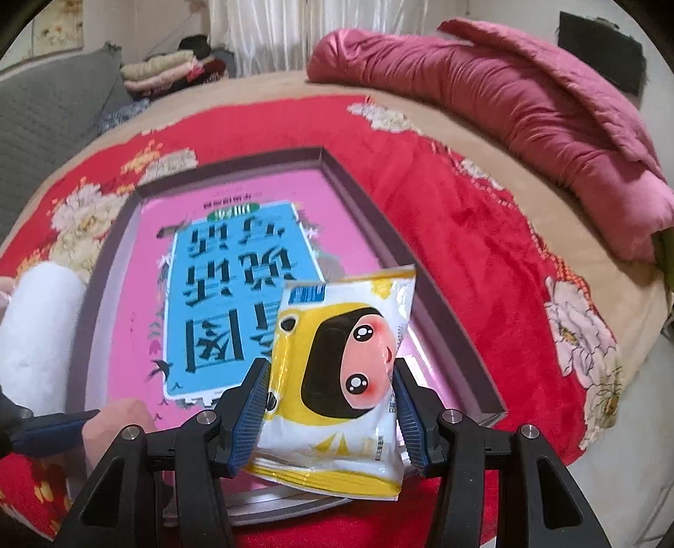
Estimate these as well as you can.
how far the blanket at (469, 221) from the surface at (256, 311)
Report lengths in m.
0.218 meters
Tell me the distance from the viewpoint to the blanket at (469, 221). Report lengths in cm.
25.0 centimeters
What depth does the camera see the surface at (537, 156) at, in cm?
36.7 centimeters
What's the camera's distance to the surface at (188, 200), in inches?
9.9 inches
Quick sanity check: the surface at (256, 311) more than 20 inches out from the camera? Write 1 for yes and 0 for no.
0
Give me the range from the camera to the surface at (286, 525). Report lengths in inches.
3.1 inches
